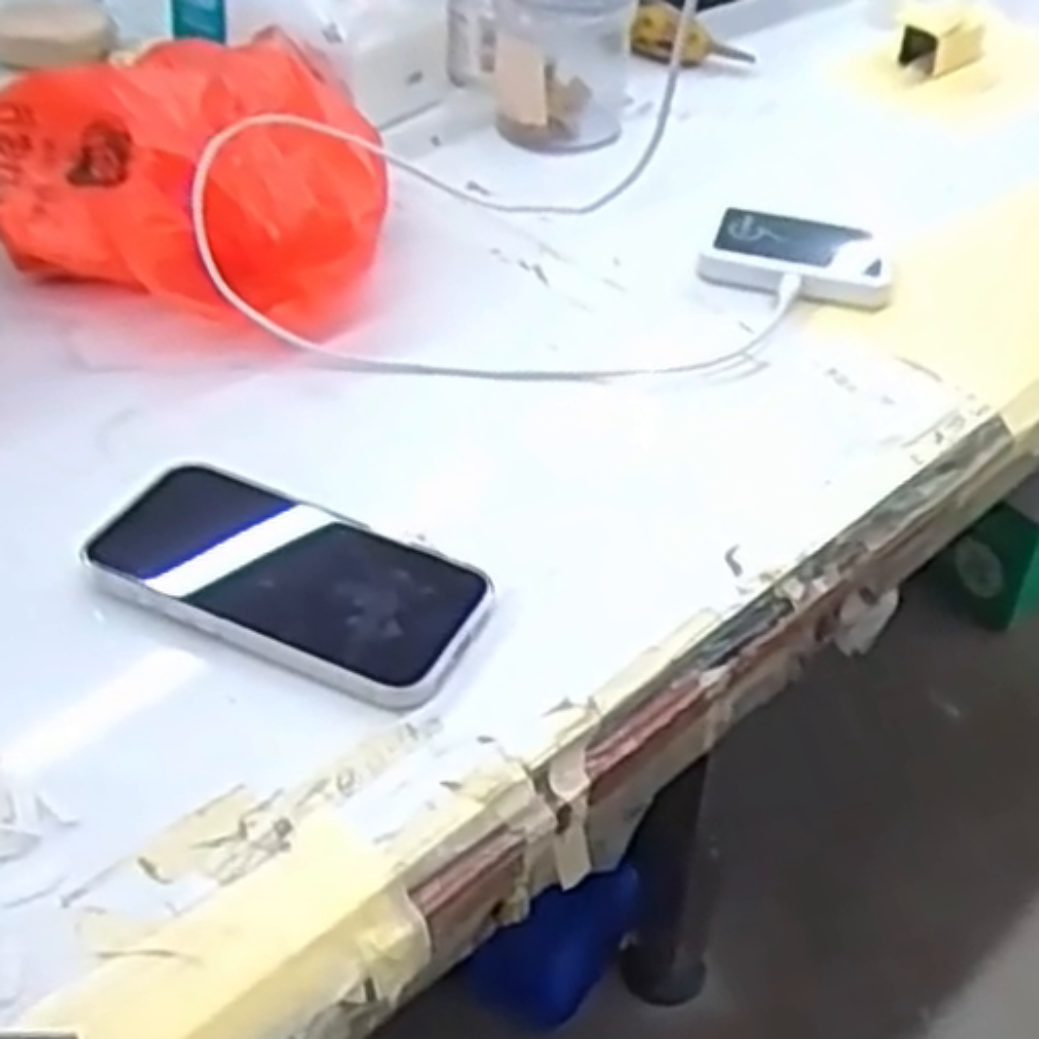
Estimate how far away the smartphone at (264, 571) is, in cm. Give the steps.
Edge pixels: (110, 519), (460, 653)
Real size across the view ≈ 14.5 cm
Size in the image = √((460 - 110)² + (653 - 519)²) = 375 px
Focal length ≈ 1400 px
Distance from the camera = focal length × real size / size in the image = 1400 × 14.5 / 375 = 54.1 cm
